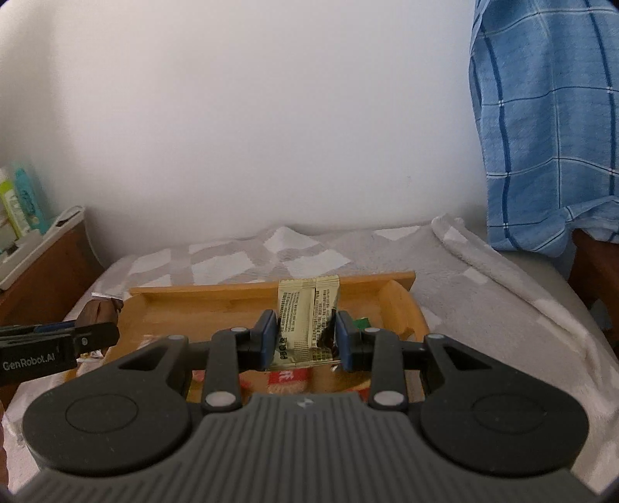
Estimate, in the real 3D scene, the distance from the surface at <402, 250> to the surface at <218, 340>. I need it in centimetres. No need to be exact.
~36 centimetres
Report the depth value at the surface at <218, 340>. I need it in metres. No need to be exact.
~0.09 metres
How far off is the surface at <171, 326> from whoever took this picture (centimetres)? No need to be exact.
~31 centimetres
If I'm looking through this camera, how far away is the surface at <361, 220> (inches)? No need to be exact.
~20 inches
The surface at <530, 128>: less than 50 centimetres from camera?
Yes
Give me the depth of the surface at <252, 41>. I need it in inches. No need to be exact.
~14 inches
